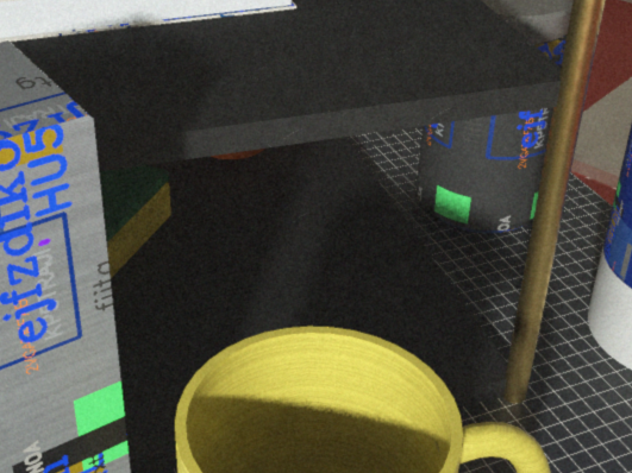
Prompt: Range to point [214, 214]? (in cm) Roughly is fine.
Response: Approximately 54 cm

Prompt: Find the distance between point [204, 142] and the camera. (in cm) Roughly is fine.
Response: Approximately 33 cm

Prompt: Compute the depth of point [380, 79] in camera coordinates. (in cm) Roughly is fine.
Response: Approximately 36 cm

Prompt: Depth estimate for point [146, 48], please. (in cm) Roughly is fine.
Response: Approximately 37 cm

